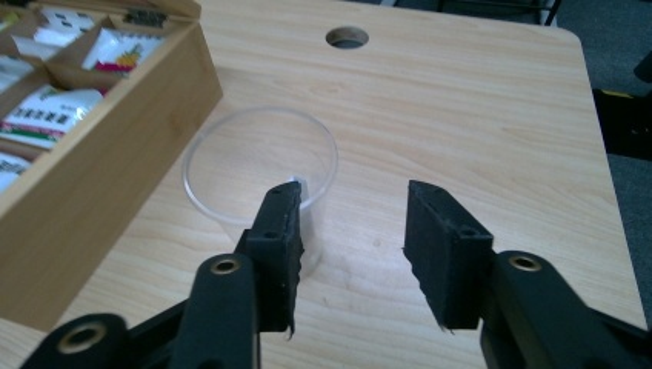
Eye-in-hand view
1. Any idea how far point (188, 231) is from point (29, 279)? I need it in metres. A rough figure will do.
Around 0.09 m
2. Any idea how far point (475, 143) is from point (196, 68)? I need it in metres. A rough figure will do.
Around 0.24 m
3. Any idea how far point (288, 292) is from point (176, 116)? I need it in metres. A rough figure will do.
Around 0.23 m
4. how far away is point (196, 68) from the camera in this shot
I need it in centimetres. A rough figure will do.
Around 28 cm
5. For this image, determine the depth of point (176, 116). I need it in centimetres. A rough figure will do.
Around 27 cm
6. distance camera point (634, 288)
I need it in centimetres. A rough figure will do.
Around 21 cm
